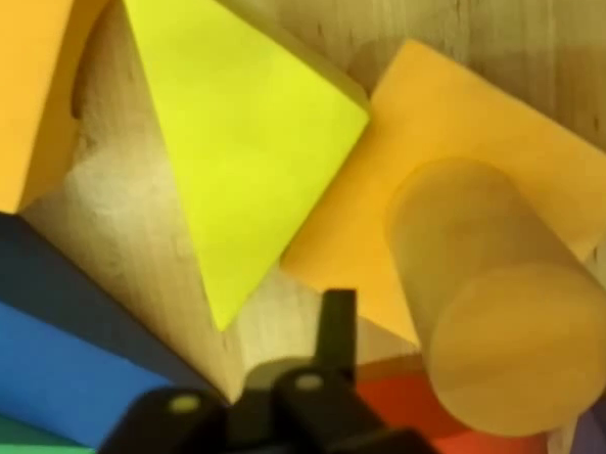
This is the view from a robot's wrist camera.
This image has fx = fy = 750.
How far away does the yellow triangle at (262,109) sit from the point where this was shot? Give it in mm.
approximately 184mm
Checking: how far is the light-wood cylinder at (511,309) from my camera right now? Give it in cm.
approximately 14cm
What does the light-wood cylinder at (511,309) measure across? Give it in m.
approximately 0.04m
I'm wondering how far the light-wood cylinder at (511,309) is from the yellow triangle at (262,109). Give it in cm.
approximately 8cm
